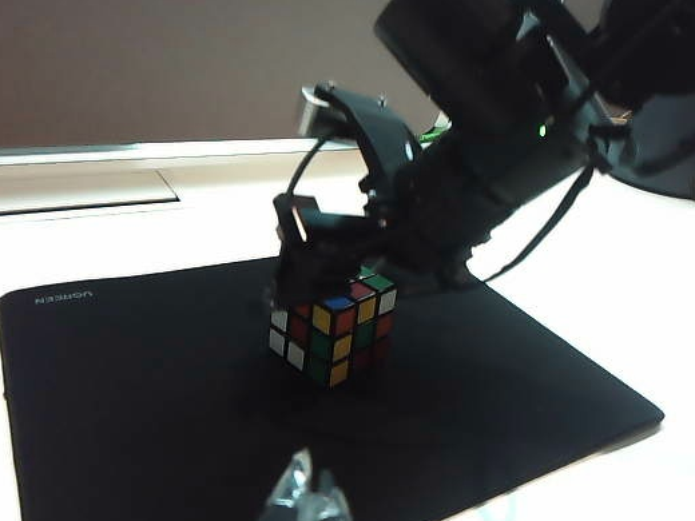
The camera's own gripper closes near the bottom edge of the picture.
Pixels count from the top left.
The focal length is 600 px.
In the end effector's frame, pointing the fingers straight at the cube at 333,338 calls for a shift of 1.3 centimetres left and 13.9 centimetres down.
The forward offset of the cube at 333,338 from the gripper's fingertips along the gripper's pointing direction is 22.4 centimetres.
